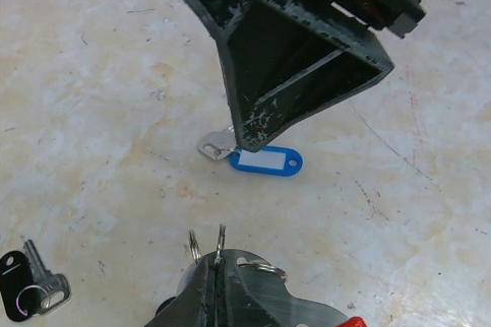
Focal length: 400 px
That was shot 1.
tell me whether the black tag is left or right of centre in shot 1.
left
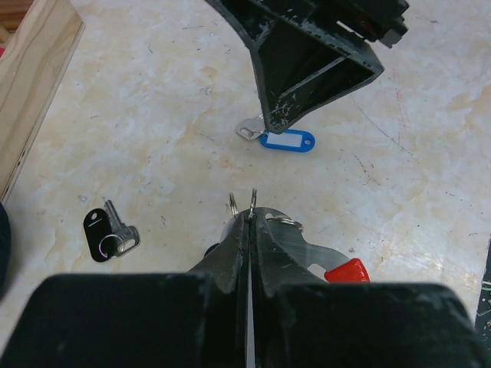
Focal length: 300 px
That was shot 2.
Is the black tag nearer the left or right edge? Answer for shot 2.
left
